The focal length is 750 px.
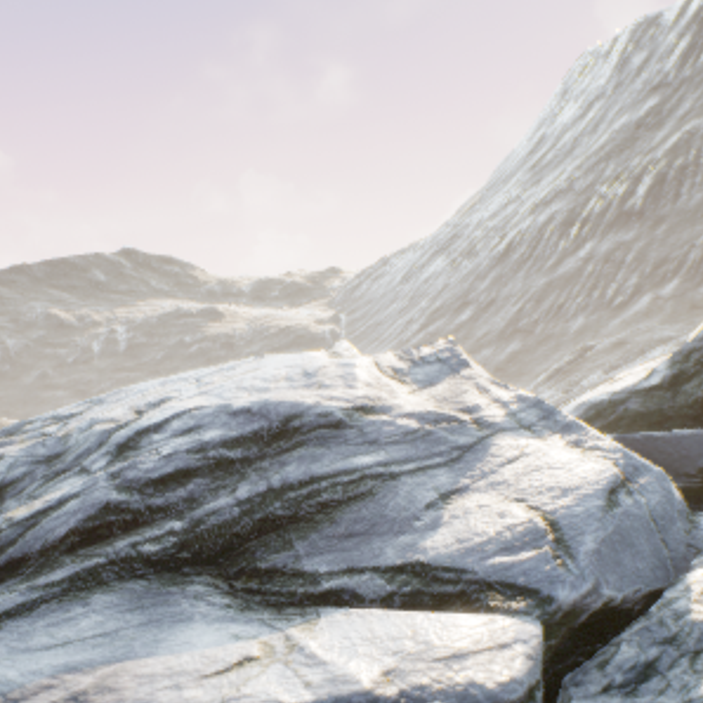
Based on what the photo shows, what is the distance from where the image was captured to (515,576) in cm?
1133

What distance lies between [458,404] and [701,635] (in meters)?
6.79

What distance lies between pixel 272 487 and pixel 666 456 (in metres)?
9.50

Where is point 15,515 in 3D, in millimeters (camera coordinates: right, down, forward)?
(-6684, 3260, 13879)

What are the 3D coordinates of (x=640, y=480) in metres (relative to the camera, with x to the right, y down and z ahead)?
(5.00, 2.41, 14.15)

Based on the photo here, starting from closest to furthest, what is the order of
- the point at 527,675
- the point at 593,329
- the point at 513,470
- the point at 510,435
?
the point at 527,675
the point at 513,470
the point at 510,435
the point at 593,329

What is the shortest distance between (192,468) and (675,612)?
8.56 m

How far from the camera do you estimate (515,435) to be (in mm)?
15511

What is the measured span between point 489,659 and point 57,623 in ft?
22.2

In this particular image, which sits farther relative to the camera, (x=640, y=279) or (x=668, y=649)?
(x=640, y=279)

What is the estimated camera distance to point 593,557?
11.7 metres

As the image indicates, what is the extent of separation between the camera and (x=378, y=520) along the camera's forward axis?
13382 mm

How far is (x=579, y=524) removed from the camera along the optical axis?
12.4 m

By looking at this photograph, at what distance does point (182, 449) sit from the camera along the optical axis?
48.0ft

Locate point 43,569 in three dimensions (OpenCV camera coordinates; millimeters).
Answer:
(-5617, 3991, 12678)

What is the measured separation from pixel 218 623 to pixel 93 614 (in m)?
2.23

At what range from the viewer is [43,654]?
1023 cm

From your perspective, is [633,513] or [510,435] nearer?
[633,513]

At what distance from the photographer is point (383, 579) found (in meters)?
11.8

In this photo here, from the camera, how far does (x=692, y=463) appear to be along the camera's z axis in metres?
18.0

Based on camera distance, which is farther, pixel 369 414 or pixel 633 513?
pixel 369 414

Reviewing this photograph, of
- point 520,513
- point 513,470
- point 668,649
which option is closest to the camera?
point 668,649

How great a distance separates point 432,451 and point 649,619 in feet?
15.8
